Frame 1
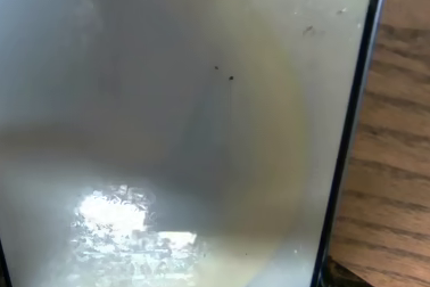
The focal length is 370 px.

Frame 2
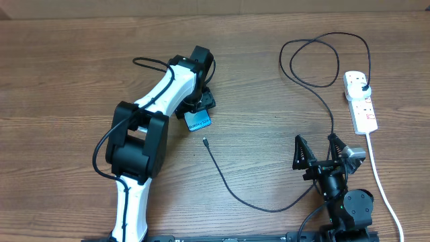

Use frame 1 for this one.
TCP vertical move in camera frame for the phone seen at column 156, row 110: up
